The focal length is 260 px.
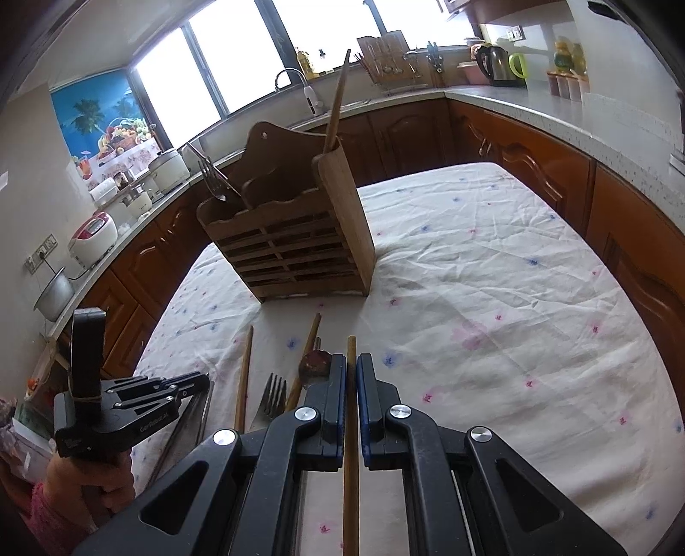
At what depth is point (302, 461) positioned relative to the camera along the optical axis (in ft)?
0.205

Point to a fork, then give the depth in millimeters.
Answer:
(219,193), 246 millimeters

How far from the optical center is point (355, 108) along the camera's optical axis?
0.938 meters

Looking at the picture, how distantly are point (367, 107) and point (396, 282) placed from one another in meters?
1.036

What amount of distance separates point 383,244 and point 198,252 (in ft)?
4.439

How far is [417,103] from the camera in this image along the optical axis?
0.880 metres

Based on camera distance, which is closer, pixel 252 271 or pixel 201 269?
pixel 252 271

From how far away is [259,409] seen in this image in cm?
20.0

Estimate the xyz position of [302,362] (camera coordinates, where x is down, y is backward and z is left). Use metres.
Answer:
(0.054, -0.198, 0.034)

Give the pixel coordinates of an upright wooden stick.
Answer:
(338, 99)

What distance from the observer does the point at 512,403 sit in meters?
0.139

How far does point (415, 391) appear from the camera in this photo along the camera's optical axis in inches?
6.82

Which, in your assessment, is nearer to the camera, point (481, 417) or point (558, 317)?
point (481, 417)

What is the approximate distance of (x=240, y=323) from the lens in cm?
29.3

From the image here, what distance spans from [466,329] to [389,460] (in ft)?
0.507

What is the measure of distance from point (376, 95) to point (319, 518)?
1.773 m

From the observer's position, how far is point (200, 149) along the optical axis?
155.6cm

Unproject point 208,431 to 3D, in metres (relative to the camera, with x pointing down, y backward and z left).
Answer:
(0.130, -0.198, 0.130)

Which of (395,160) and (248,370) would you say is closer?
(248,370)
